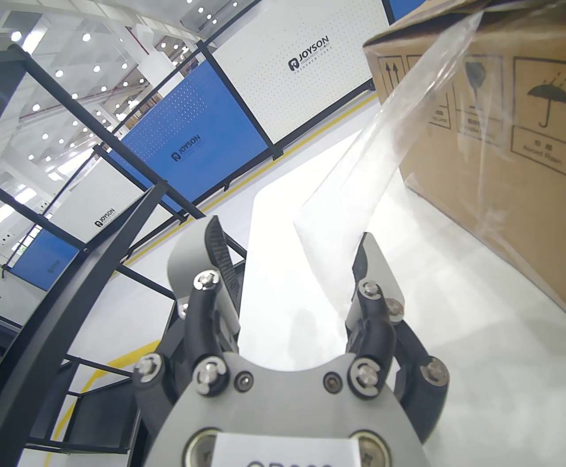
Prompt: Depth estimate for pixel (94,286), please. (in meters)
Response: Roughly 0.28 meters

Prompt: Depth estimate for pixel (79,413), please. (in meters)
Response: Roughly 1.13 meters

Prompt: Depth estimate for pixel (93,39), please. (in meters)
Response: Roughly 2.88 meters

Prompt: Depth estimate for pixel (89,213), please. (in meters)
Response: Roughly 2.41 meters

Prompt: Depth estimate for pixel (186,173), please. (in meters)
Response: Roughly 2.34 meters

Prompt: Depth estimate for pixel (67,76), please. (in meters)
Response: Roughly 3.12 meters

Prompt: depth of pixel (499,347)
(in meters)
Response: Roughly 0.13 meters

